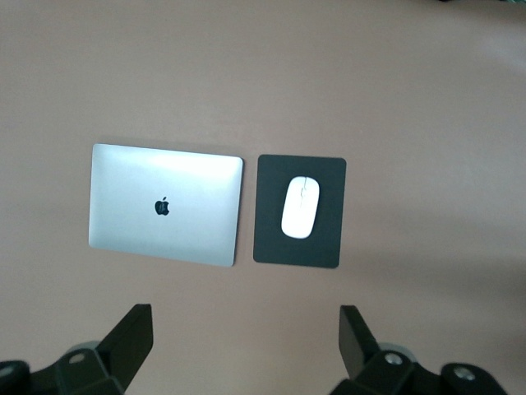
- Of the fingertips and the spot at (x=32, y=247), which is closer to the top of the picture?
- The spot at (x=32, y=247)
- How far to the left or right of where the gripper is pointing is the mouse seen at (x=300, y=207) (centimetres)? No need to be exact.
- 7 centimetres right
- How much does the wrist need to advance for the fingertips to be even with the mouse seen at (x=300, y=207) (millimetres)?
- Approximately 423 millimetres
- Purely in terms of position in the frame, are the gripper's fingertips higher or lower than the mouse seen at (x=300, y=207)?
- Lower
